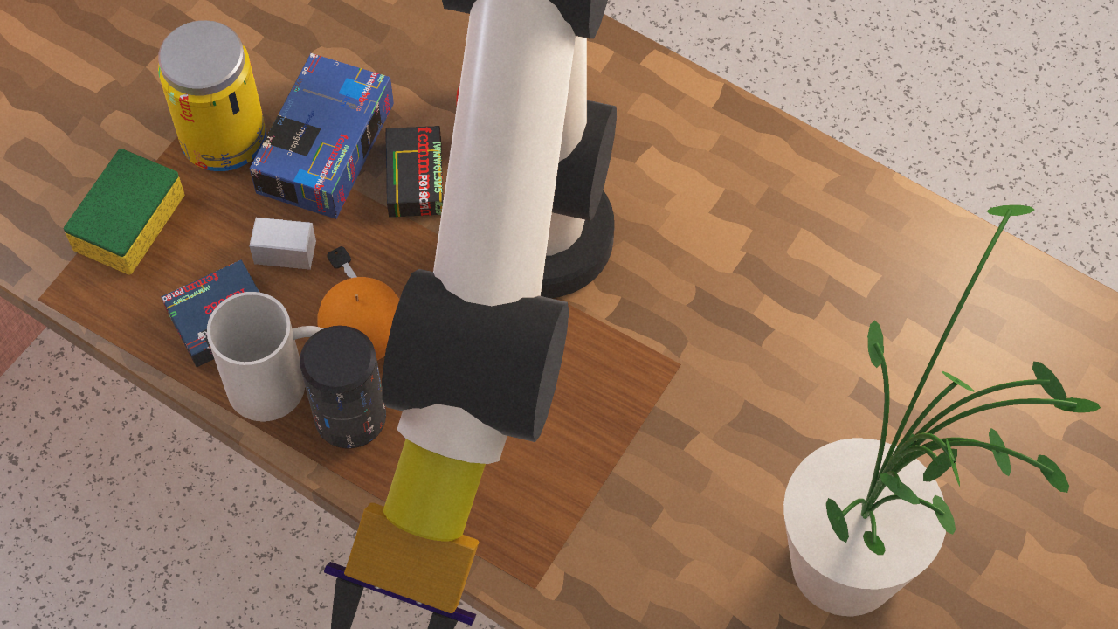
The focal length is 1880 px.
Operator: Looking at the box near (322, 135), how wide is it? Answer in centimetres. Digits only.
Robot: 9
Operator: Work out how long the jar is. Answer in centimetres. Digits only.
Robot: 15
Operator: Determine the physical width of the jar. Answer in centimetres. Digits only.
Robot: 8
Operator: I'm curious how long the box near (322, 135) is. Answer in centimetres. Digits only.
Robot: 15
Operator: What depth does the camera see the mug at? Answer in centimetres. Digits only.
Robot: 173
